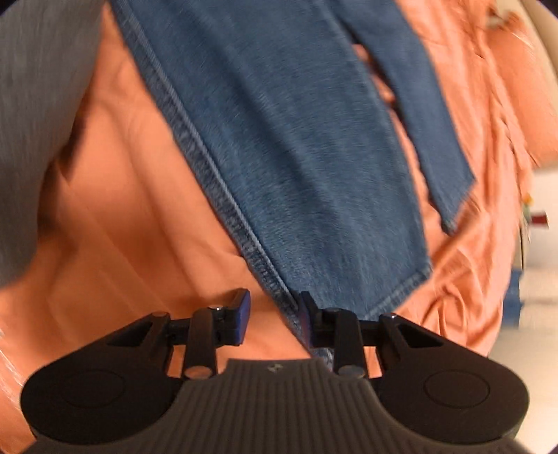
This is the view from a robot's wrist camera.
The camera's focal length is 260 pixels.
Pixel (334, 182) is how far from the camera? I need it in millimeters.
Looks like 192 mm.

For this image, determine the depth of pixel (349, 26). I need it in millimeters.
Pixel (349, 26) sits about 211 mm away.

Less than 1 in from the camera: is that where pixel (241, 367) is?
no

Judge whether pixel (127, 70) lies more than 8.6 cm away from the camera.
yes

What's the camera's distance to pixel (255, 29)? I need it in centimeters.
Somewhere near 16.3 cm.

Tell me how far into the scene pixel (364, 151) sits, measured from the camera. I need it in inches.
8.2 in, roughly.

